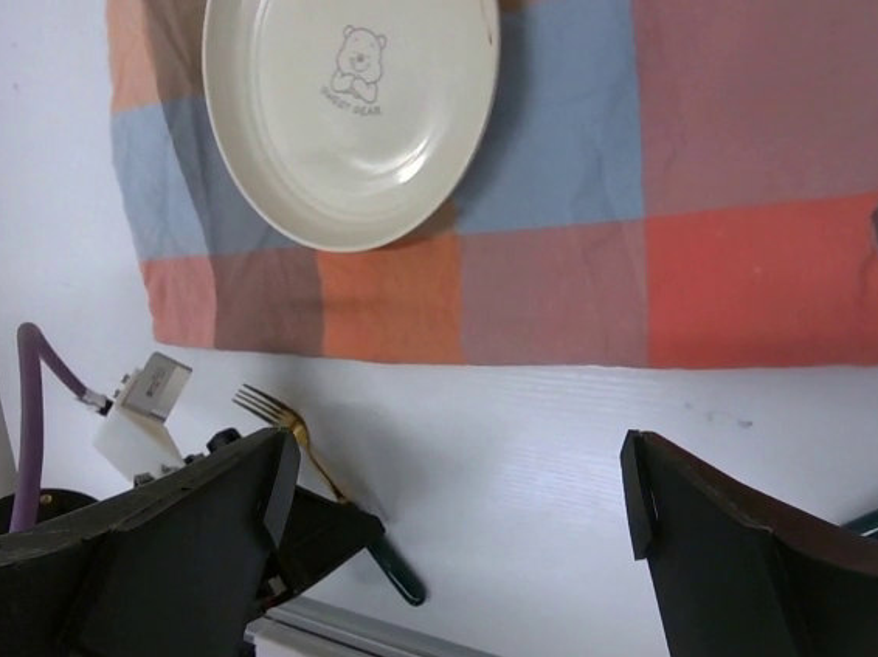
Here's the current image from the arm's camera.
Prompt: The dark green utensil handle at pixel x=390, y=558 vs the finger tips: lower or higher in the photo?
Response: lower

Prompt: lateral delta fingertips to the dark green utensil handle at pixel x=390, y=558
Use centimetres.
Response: left: 5.5

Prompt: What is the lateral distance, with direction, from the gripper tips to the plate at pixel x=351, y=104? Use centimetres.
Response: left: 6.9

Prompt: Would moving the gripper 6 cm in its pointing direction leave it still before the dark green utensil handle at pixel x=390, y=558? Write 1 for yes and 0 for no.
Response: 1

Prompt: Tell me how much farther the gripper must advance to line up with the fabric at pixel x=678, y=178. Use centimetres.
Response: 15.5

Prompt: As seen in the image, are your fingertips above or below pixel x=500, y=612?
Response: above

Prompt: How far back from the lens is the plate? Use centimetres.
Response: 34.2

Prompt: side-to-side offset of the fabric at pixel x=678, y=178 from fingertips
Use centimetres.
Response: right: 9.2

